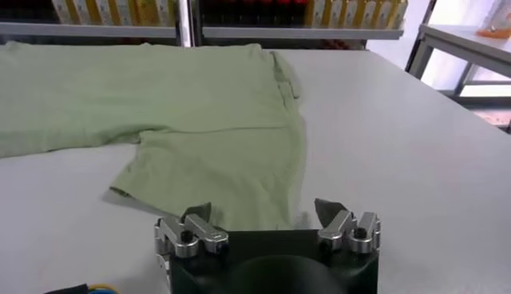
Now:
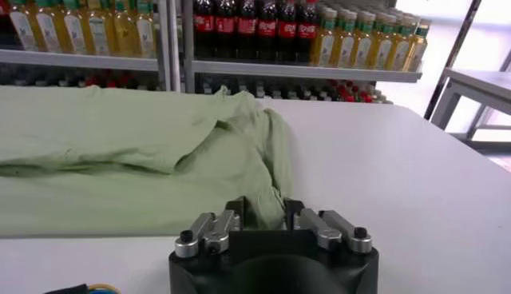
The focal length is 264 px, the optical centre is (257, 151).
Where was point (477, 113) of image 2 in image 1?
[465, 70]
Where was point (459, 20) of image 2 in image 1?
out of view
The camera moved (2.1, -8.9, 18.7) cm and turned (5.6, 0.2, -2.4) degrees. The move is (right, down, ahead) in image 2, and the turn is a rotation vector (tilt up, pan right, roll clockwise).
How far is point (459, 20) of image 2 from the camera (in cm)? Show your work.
Same point in image 1: out of view, so can't triangulate
Depth: about 144.8 cm
